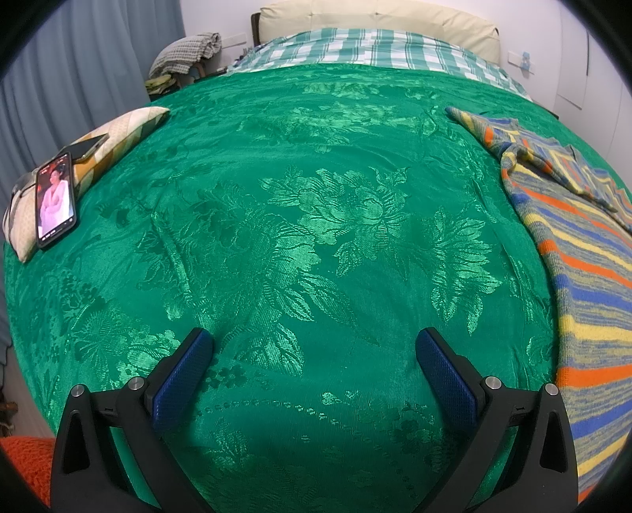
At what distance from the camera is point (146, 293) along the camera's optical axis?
0.320ft

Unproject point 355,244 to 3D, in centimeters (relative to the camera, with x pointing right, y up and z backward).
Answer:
(1.9, 0.7, -10.7)

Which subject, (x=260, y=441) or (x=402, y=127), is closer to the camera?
(x=260, y=441)

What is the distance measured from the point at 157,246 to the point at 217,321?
65mm

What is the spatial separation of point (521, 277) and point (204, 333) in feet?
0.470

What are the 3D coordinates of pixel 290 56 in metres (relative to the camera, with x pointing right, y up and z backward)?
(-0.106, 0.989, -0.864)

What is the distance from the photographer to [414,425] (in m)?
0.060

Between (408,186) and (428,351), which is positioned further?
(408,186)

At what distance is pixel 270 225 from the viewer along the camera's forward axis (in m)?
0.118

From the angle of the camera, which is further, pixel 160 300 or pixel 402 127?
pixel 402 127

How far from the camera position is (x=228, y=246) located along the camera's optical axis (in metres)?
0.112

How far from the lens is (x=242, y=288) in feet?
0.322

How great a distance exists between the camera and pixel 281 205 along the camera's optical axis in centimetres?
12.7

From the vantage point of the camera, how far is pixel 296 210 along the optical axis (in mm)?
124

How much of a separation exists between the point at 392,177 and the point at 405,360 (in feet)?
0.351

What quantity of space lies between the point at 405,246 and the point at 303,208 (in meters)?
0.055

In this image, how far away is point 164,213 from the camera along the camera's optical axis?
0.440 ft

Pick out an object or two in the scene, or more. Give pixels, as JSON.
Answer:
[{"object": "patterned pillow", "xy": [110, 133]}, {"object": "checked sheet", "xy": [375, 47]}, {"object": "phone", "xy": [55, 201]}]
